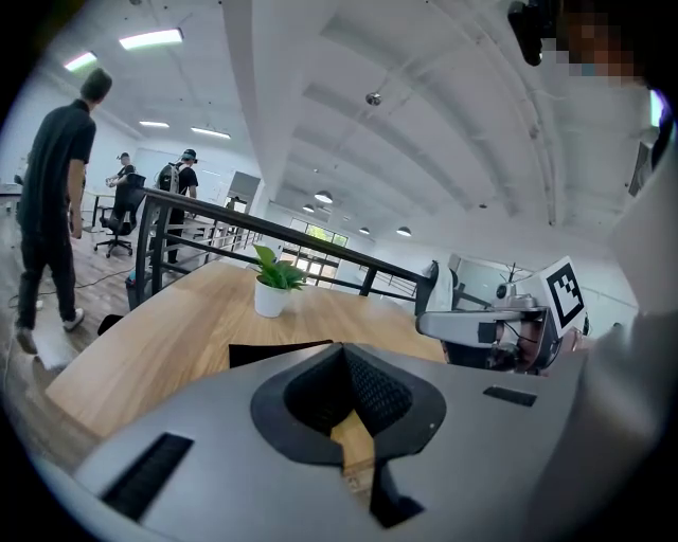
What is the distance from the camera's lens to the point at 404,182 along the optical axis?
433.1 centimetres

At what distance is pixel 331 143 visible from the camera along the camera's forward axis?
3.571 m

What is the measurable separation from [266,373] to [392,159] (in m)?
4.703

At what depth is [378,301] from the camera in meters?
1.042

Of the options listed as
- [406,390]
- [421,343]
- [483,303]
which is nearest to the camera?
[406,390]

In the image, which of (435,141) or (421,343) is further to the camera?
(435,141)

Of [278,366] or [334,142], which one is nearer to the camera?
[278,366]

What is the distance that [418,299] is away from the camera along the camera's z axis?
40.78 inches

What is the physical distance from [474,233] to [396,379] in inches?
247.53

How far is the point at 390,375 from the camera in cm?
6.5

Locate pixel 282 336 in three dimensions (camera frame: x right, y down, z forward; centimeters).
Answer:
(-14.2, 17.2, 36.6)

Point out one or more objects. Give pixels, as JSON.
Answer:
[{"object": "bag", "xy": [279, 351]}]

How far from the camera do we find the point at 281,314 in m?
0.460

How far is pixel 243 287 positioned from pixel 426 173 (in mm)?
4805

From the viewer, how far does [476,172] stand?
2.724 m

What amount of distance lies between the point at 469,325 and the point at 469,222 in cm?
626.5

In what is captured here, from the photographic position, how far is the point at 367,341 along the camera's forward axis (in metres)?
0.483

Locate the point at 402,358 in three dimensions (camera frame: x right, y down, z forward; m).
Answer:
(0.035, 0.052, 0.080)
